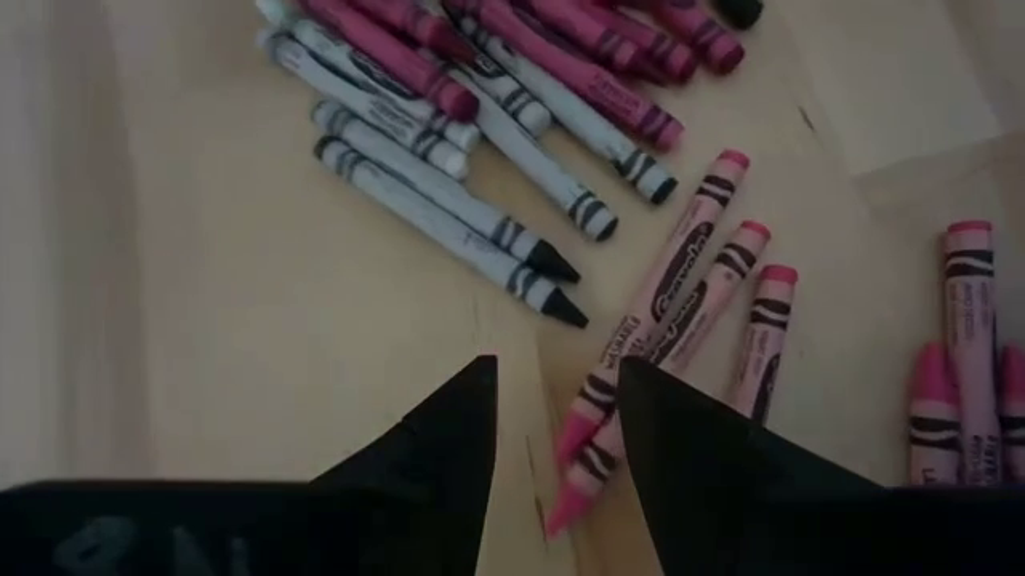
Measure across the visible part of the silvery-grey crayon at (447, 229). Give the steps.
Real size ≈ 9.3 cm
Endpoints: (318, 141), (585, 324)
Apparent size = sqrt((585 - 318)^2 + (324 - 141)^2) = 324 px
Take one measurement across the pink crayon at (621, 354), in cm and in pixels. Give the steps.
Real size ≈ 9.3 cm
Endpoints: (559, 465), (738, 152)
Apparent size = sqrt((738 - 559)^2 + (465 - 152)^2) = 361 px
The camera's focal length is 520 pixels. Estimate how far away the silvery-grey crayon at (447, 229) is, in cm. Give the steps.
Distance = focal length * real size / apparent size = 520 * 9.3 / 324 = 14.9 cm
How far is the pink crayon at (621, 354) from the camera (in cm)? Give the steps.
Distance = focal length * real size / apparent size = 520 * 9.3 / 361 = 13.4 cm
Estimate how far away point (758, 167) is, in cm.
14.0
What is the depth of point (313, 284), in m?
0.146
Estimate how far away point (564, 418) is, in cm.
13.1
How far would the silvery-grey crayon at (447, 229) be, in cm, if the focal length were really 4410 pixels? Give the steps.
Distance = focal length * real size / apparent size = 4410 * 9.3 / 324 = 126.6 cm
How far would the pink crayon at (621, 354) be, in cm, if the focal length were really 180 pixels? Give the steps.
Distance = focal length * real size / apparent size = 180 * 9.3 / 361 = 4.6 cm
